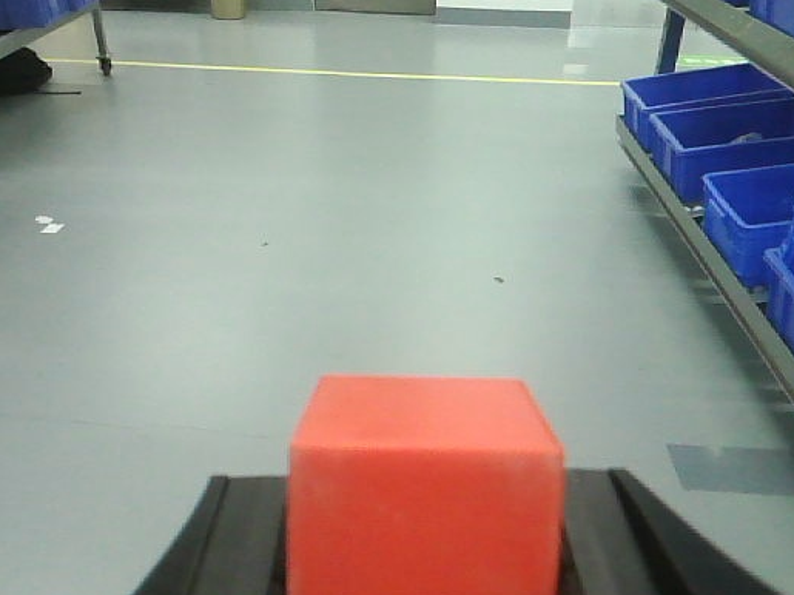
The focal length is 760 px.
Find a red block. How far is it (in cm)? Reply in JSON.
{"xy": [427, 478], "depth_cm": 9.3}
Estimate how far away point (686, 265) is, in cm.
219.8
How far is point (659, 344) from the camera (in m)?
1.860
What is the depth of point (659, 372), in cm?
176.5
